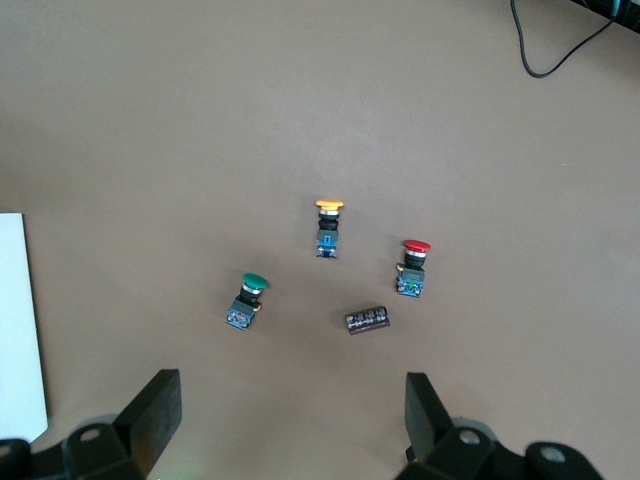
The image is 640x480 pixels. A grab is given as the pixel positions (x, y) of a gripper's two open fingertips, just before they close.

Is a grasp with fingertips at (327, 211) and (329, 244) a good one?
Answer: No

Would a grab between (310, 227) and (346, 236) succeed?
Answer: Yes

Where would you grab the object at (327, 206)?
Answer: [[312, 226], [344, 230]]

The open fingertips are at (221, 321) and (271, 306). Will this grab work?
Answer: Yes

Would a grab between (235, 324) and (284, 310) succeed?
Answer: No

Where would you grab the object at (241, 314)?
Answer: [[232, 291], [267, 307]]

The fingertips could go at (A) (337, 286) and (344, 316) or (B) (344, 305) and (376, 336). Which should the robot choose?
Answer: B

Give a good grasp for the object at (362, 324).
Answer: [[363, 302], [371, 332]]

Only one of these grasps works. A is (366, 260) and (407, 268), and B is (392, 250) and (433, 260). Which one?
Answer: B

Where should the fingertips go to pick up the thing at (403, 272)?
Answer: [[389, 263], [429, 270]]

